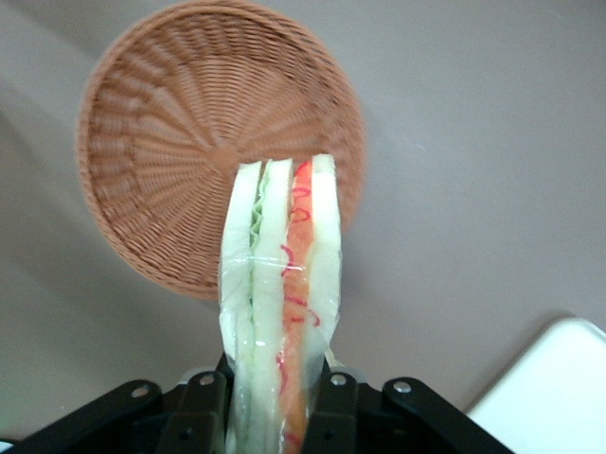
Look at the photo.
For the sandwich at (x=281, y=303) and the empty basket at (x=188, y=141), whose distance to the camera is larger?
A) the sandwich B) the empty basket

B

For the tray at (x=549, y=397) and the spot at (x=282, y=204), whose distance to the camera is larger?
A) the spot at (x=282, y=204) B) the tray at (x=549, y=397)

B

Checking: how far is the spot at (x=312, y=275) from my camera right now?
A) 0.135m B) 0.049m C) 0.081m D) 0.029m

A

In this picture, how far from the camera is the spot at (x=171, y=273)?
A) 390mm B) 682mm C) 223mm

A

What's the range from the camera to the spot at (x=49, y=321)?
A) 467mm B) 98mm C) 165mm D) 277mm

A

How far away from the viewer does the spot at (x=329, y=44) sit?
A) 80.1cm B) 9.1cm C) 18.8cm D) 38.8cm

D

